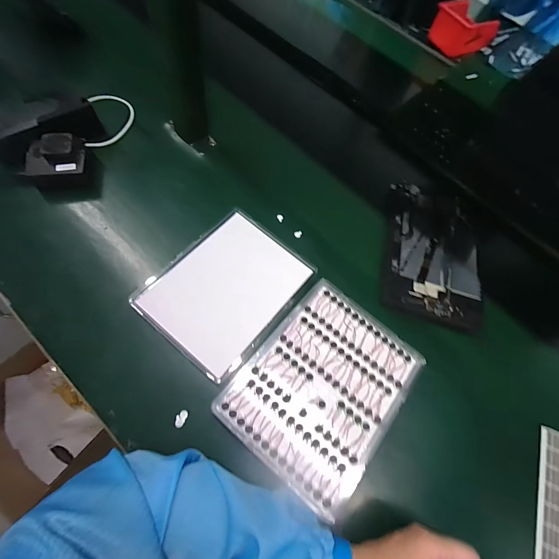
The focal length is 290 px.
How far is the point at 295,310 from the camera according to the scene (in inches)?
15.25

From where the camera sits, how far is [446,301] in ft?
1.421

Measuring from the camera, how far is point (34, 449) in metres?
0.680

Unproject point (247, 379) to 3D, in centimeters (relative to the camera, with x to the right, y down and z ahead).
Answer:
(-3.7, 11.7, 34.4)

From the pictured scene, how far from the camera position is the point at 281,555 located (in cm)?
24.9

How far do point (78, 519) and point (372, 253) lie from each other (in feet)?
1.499

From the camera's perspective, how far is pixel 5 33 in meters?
0.589

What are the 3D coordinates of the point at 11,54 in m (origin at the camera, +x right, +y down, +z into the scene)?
(-0.545, -0.460, 0.601)

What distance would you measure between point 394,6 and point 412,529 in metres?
1.110

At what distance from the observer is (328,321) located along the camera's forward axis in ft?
1.267

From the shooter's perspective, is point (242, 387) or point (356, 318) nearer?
point (242, 387)

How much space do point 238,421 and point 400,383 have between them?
19.9cm

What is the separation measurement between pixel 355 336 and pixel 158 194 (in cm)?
38.6

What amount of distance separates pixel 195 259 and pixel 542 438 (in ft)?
1.754

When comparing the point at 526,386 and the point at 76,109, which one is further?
the point at 76,109

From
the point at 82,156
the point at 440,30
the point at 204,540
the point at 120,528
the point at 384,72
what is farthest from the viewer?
the point at 384,72

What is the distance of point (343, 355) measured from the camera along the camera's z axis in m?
0.370

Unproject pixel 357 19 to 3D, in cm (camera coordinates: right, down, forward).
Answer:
(20.7, -69.1, 78.4)

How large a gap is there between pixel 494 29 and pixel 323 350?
3.075ft

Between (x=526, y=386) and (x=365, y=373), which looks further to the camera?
(x=526, y=386)

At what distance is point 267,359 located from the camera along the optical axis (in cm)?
35.7

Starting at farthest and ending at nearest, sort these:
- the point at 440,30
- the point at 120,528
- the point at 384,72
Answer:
the point at 384,72, the point at 440,30, the point at 120,528

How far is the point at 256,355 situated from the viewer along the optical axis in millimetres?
359
